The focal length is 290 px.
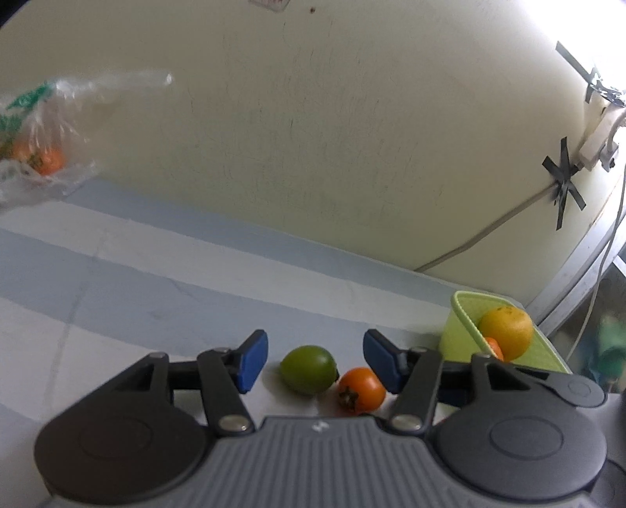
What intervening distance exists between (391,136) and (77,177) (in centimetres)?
31.2

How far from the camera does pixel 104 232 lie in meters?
0.178

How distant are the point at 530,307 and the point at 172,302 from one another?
0.752 metres

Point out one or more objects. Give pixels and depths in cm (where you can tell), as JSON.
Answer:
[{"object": "striped cloth", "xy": [157, 289], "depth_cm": 16.7}, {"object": "clear plastic bag", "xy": [37, 145]}, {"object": "green tomato", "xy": [309, 368], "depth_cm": 15.0}, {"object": "orange tomato", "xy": [362, 390], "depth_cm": 15.2}, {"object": "light green basket", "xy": [460, 324], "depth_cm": 22.4}, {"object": "big yellow-orange fruit", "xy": [506, 332], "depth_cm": 25.1}]

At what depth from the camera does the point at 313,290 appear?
250 millimetres

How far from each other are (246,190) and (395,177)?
16.0 cm

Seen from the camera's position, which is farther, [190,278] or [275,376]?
[190,278]

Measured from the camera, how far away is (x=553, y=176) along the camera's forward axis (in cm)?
34.1

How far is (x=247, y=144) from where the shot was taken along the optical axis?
247 millimetres

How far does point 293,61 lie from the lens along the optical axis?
0.205 metres

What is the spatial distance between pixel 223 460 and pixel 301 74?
268mm

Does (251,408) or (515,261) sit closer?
(251,408)

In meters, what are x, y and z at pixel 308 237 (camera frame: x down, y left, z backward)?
(-0.035, 0.013, -0.329)

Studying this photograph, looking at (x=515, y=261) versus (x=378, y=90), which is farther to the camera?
(x=515, y=261)

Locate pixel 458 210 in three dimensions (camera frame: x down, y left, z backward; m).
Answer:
(-0.078, -0.184, -0.352)

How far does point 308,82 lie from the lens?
0.221 m

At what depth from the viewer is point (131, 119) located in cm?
19.7

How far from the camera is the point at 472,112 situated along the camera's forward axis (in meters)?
0.262
